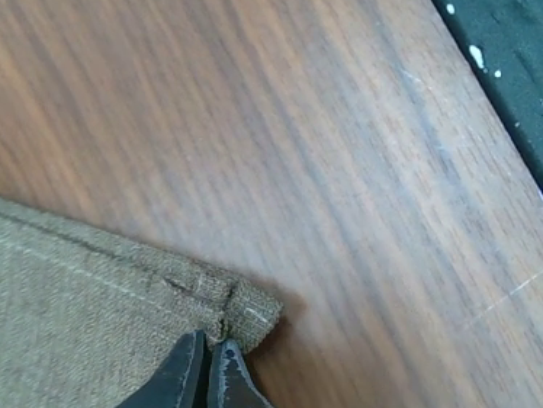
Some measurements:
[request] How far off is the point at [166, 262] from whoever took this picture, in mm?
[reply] Around 171 mm.
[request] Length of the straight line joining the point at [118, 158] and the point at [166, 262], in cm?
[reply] Around 3.9 cm.
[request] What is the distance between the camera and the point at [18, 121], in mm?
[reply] Around 195 mm.
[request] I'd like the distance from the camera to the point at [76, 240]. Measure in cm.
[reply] Around 17.9 cm.
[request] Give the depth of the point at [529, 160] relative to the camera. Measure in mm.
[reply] Around 157 mm.
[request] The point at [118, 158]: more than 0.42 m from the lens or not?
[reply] No.
